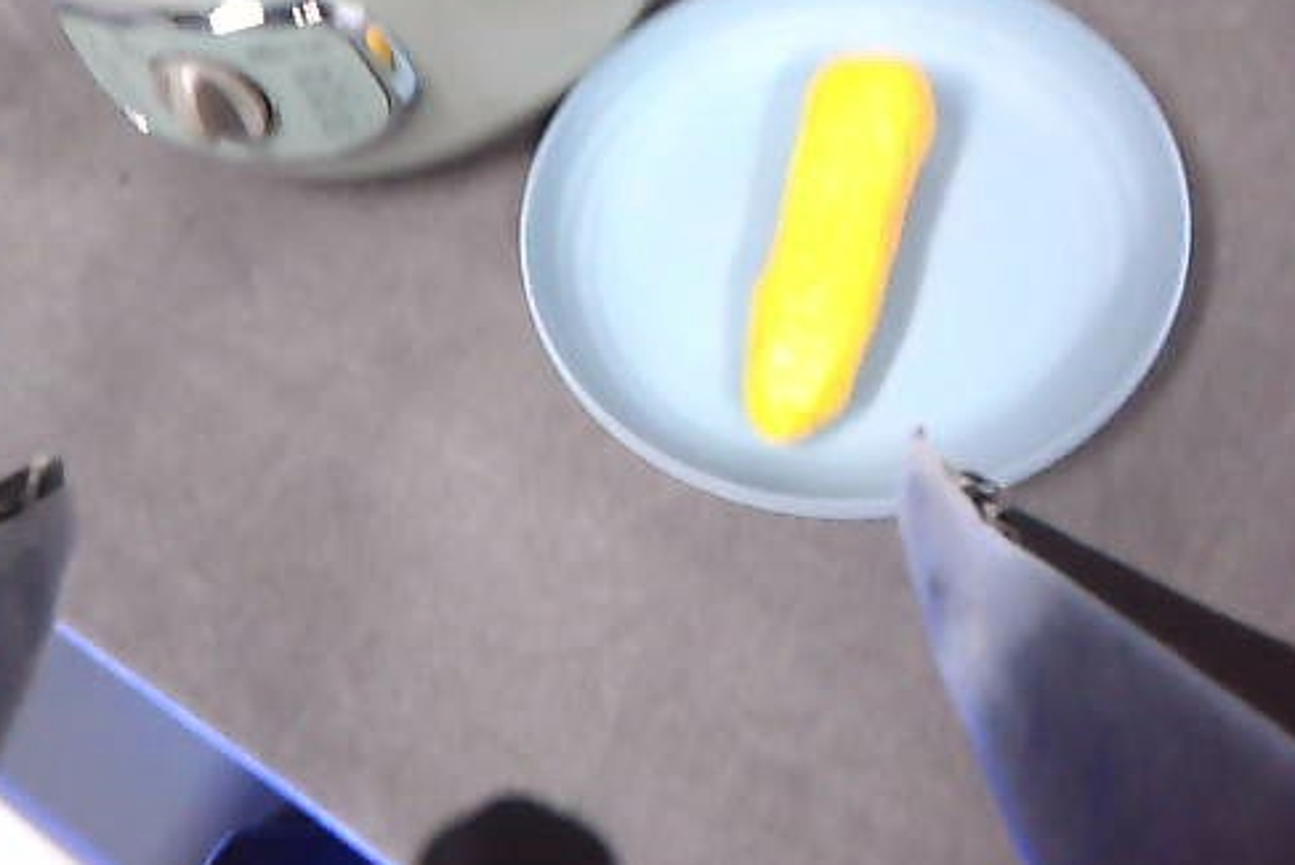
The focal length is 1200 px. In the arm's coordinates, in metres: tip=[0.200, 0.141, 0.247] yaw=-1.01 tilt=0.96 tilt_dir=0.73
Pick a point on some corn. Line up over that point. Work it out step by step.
Corn: at (836, 248)
Spot straight below the gripper: (690, 810)
Gap right in the image ≈ 0.059 m
Gap up in the image ≈ 0.145 m
Image right, in the arm's axes = (cos(yaw), sin(yaw)) = (cos(-1.01), sin(-1.01)) = (0.532, -0.847)
Image up, in the arm's axes = (-sin(yaw), cos(yaw)) = (0.847, 0.532)
Move = gap right · image right + gap up · image up = 0.059 · (0.532, -0.847) + 0.145 · (0.847, 0.532) = (0.154, 0.027) m
Goal = tip + move = (0.200, 0.141) + (0.154, 0.027) = (0.354, 0.168) m
Length of the move = √(0.154² + 0.027²) = 0.156 m
Lined up already (within 0.02 m)? 0.156 ≥ 0.02, so no
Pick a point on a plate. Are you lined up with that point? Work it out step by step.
Plate: at (1062, 184)
Spot straight below the gripper: (690, 810)
Gap right in the image ≈ 0.132 m
Gap up in the image ≈ 0.174 m
Image right, in the arm's axes = (cos(yaw), sin(yaw)) = (cos(-1.01), sin(-1.01)) = (0.532, -0.847)
Image up, in the arm's axes = (-sin(yaw), cos(yaw)) = (0.847, 0.532)
Move = gap right · image right + gap up · image up = 0.132 · (0.532, -0.847) + 0.174 · (0.847, 0.532) = (0.218, -0.019) m
Goal = tip + move = (0.200, 0.141) + (0.218, -0.019) = (0.418, 0.122) m
Length of the move = √(0.218² + (-0.019)²) = 0.219 m
Lined up (within 0.02 m)? 0.219 ≥ 0.02, so no
